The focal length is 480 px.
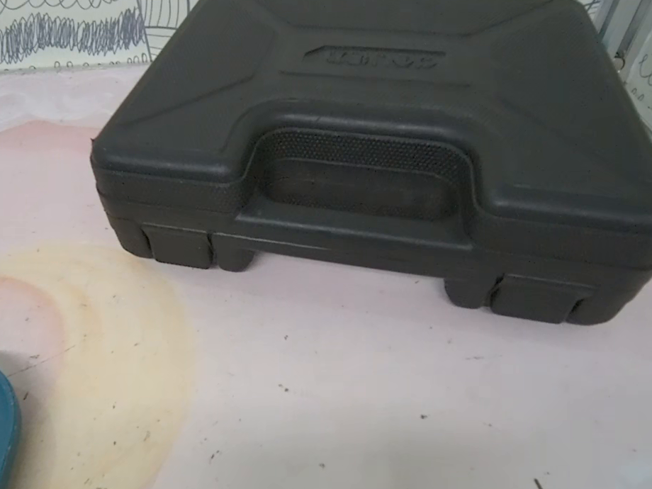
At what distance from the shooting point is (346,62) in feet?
0.791

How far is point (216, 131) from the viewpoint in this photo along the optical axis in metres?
0.202

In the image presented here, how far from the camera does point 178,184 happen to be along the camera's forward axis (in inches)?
7.64

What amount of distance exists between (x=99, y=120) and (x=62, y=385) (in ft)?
0.661

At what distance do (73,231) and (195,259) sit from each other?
3.42 inches

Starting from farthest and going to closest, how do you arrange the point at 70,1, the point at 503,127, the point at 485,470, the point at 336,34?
the point at 70,1
the point at 336,34
the point at 503,127
the point at 485,470

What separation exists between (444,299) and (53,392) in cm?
17.9

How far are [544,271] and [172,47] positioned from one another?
20.3 centimetres

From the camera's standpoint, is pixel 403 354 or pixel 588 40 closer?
pixel 403 354

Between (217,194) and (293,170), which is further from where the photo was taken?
(293,170)

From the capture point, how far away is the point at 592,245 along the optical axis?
0.186 m

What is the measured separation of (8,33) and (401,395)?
41.4 cm

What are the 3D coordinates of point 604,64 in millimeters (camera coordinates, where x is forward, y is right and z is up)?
(251, 131, 80)

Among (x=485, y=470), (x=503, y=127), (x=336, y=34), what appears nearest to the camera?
(x=485, y=470)

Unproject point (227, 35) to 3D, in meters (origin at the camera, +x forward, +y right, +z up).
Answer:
(0.259, -0.054, 0.105)

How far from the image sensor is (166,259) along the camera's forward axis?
223mm

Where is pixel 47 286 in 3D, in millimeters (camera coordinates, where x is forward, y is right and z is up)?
(224, -140, -20)

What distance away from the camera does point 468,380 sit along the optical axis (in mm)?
205

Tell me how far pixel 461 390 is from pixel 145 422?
5.08 inches

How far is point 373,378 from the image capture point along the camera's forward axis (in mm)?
202

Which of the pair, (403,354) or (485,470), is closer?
(485,470)

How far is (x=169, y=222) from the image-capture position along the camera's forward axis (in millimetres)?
206

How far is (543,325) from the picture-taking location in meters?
0.226
